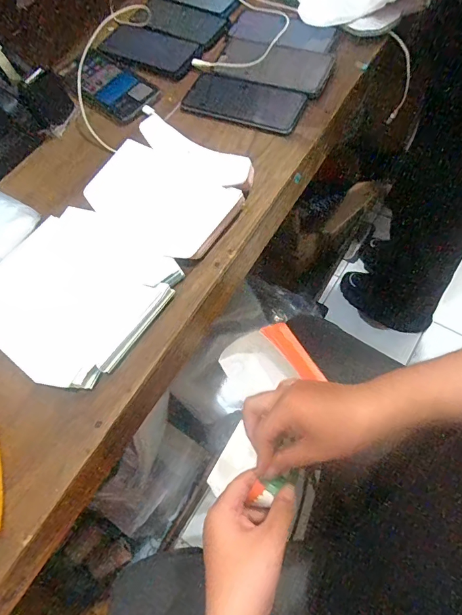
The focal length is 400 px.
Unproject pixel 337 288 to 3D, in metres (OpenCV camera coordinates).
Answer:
(0.335, -0.059, 1.241)

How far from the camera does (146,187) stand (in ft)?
1.59

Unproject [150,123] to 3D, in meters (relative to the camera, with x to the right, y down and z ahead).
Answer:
(-0.099, -0.227, 0.488)

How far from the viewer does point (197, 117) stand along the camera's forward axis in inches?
21.60

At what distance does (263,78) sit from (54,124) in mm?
302

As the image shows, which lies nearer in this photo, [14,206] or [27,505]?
[27,505]

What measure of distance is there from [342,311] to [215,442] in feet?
2.05

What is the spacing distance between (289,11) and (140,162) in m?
0.37

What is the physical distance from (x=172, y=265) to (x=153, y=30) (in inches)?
17.13

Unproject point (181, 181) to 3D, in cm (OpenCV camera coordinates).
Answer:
(-6.0, -15.1, 47.7)

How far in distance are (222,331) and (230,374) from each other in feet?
1.04

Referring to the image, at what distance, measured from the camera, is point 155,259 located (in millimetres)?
444

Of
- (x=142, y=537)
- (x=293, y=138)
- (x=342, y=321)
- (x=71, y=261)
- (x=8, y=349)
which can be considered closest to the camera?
(x=8, y=349)

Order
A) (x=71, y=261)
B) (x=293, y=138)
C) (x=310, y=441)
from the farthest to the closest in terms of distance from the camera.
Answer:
(x=293, y=138), (x=71, y=261), (x=310, y=441)

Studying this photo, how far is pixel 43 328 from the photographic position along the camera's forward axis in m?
0.42

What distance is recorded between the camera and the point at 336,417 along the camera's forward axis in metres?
0.34

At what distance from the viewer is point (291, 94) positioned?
54.3cm

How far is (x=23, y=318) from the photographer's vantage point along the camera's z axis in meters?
0.42

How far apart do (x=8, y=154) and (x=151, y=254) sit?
26.1 cm

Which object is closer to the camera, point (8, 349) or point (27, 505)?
point (27, 505)

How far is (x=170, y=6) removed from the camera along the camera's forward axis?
0.64 meters

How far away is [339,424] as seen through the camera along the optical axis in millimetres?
342

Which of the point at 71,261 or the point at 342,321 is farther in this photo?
the point at 342,321
